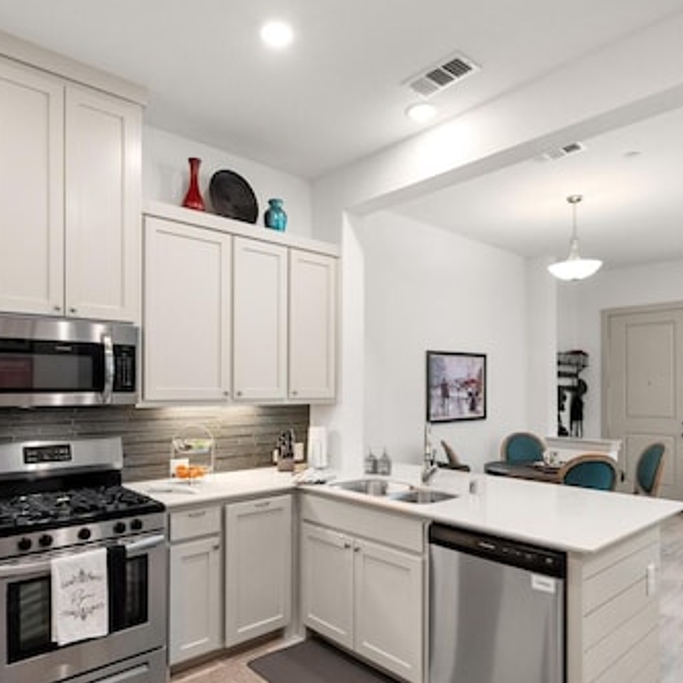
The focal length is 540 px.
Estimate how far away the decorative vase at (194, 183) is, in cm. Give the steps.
Edge pixels: (199, 158), (192, 210)
Physical span: about 30.3 cm
Apparent span = sqrt((199 - 192)^2 + (210 - 158)^2) = 52 px
Distance from the camera = focal length * physical span / apparent span = 540 * 30.3 / 52 = 314.7 cm
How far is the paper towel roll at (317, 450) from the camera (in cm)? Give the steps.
Edge pixels: (318, 426), (317, 469)
Physical span: about 29.0 cm
Apparent span = sqrt((318 - 317)^2 + (469 - 426)^2) = 43 px
Distance from the camera = focal length * physical span / apparent span = 540 * 29.0 / 43 = 364.2 cm
